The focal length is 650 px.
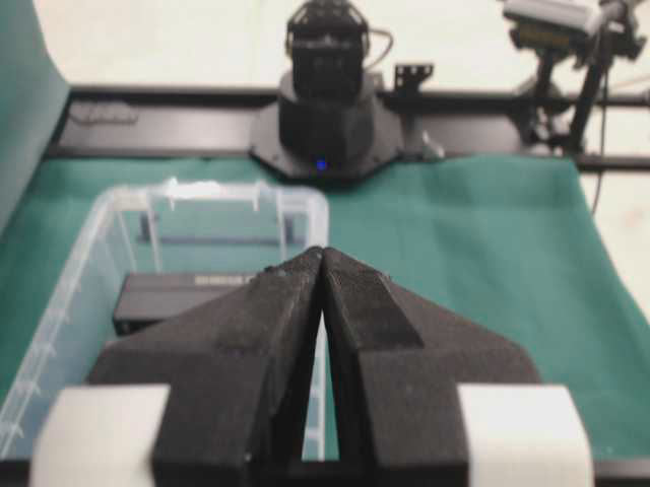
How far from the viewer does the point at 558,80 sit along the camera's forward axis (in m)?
1.023

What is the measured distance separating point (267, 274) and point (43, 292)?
0.641 m

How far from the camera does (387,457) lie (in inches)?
3.16

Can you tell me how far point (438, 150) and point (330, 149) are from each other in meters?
0.151

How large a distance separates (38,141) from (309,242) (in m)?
0.493

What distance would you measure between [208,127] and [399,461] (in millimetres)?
898

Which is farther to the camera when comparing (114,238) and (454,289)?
(454,289)

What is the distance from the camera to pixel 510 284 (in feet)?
2.300

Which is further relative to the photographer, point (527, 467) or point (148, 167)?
point (148, 167)

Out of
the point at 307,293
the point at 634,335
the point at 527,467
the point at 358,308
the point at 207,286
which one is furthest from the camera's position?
the point at 634,335

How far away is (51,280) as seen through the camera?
72.1 cm

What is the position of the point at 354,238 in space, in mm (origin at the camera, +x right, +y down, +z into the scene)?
(47, 0, 753)

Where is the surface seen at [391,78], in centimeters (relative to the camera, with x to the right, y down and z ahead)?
(12.8, -26.9, 108.2)

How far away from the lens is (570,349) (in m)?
0.639

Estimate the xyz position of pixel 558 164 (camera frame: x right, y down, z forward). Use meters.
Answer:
(0.323, -0.099, 0.859)

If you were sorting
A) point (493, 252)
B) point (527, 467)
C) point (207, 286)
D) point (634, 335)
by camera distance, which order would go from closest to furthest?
point (527, 467), point (207, 286), point (634, 335), point (493, 252)

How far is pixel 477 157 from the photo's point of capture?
0.868 m

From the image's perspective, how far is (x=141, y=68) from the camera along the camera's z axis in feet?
6.609

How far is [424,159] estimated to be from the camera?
874mm

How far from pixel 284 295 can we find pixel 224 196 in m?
0.455

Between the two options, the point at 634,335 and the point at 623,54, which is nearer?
the point at 634,335

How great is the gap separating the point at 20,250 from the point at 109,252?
0.845ft

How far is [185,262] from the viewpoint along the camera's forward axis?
25.04 inches
